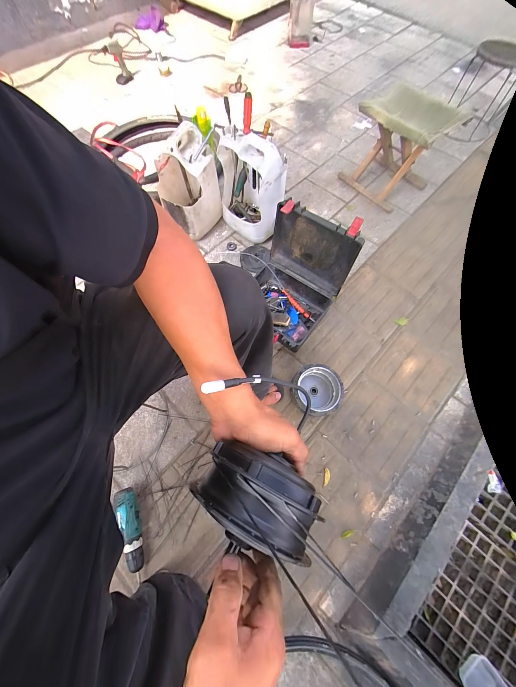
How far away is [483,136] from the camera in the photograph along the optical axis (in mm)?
1266

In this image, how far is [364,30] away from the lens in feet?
5.528

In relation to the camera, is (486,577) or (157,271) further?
(486,577)

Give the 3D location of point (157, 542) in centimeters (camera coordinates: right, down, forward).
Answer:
(-26.7, 52.8, 69.0)

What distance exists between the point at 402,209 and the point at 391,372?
2.420ft

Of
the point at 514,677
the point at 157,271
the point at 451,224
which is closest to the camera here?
the point at 157,271

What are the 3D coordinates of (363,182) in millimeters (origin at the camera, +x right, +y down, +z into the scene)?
(485, -746, 1198)

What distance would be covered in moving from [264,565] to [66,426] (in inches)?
10.62

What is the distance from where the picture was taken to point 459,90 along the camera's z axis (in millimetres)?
1299

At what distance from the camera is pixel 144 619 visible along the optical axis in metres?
0.382

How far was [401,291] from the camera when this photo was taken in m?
0.973

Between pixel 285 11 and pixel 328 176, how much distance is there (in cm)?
159.6

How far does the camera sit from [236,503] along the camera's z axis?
25.6cm

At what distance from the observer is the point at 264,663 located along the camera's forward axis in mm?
210

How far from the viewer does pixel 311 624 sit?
0.622 metres

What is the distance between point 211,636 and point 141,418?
688 millimetres

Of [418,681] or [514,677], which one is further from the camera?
[514,677]

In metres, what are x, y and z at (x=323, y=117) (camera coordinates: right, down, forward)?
(0.361, -1.240, 1.425)

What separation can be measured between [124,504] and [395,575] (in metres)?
0.684

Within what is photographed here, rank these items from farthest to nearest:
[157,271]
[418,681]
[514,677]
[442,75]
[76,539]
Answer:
[442,75], [514,677], [418,681], [76,539], [157,271]

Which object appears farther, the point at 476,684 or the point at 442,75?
the point at 442,75

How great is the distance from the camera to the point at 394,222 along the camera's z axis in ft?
3.567

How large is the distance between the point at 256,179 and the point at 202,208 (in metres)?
0.249
